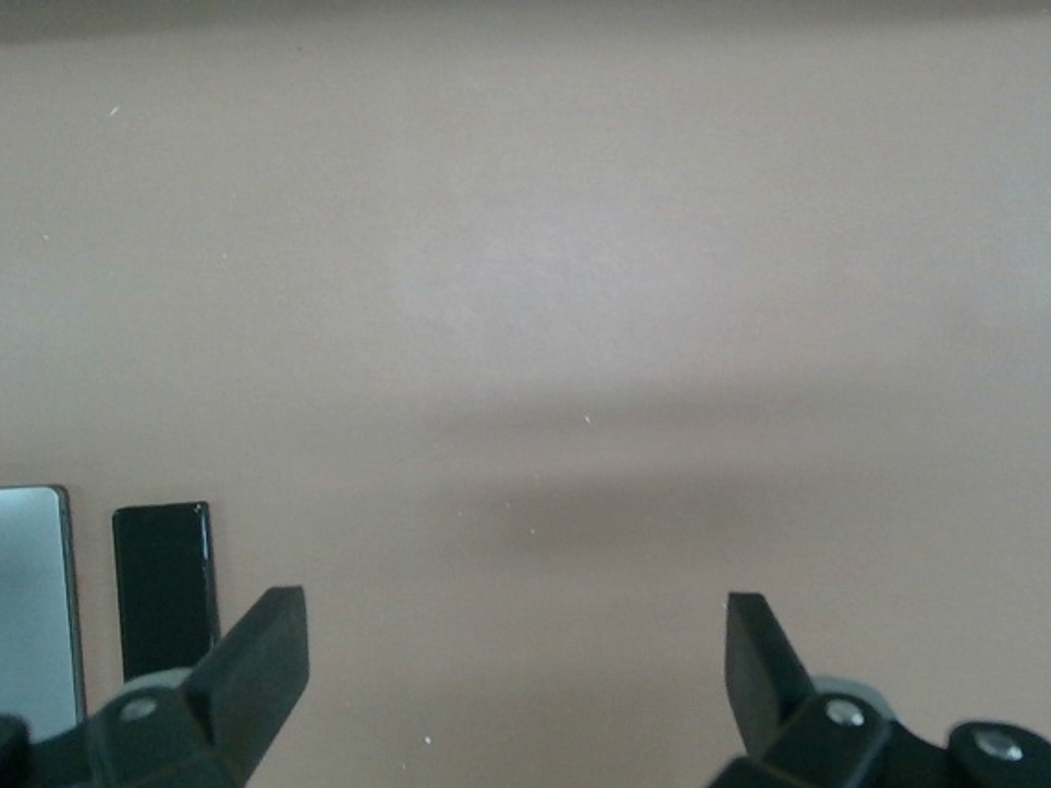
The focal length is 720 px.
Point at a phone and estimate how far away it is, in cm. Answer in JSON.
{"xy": [164, 590], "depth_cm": 54.9}
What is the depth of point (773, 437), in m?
0.550
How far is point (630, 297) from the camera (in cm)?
54.8
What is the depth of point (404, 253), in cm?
54.8
